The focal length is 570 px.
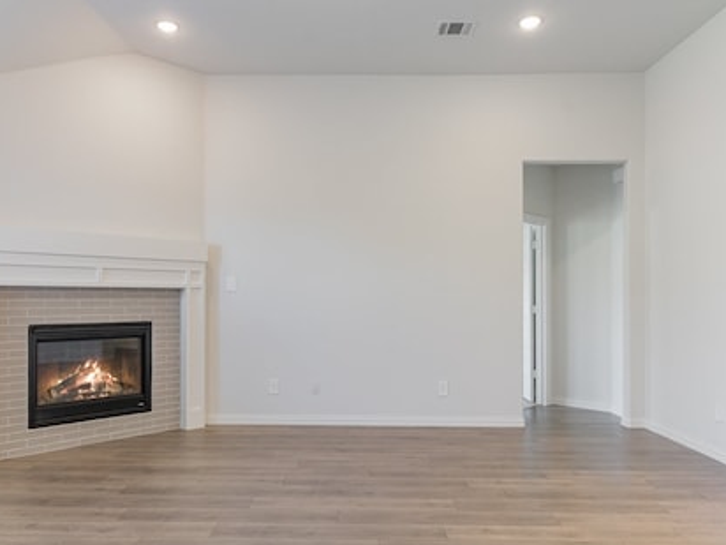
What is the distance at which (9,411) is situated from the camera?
3.82m

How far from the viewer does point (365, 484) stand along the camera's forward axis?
332 centimetres

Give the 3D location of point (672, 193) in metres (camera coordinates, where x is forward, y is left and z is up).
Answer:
(4.58, -2.41, 0.61)

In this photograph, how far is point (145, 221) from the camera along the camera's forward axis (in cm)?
458

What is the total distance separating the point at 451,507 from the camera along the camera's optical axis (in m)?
2.96

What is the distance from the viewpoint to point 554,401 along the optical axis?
593 centimetres

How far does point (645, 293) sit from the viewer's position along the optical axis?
4934 millimetres

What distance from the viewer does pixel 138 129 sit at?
4.55 metres

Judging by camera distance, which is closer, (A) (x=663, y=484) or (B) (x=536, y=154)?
(A) (x=663, y=484)

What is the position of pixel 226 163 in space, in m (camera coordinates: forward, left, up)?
(5.00, 1.19, 0.94)

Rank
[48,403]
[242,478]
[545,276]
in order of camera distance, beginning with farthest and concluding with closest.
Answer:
[545,276]
[48,403]
[242,478]

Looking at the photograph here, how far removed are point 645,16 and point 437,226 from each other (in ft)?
6.84

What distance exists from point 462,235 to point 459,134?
2.83 ft

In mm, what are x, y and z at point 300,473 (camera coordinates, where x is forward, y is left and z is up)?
(3503, 390, -1248)

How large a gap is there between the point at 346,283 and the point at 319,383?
90 cm

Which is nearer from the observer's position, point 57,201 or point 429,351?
point 57,201

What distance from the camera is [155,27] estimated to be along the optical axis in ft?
13.3

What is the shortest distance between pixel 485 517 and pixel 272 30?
11.3 ft

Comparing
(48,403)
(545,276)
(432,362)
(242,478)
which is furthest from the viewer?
(545,276)

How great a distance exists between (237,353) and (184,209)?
1310mm

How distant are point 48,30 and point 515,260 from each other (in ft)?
12.6

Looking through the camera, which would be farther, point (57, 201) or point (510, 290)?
point (510, 290)

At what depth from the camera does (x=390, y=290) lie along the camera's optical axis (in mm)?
4962
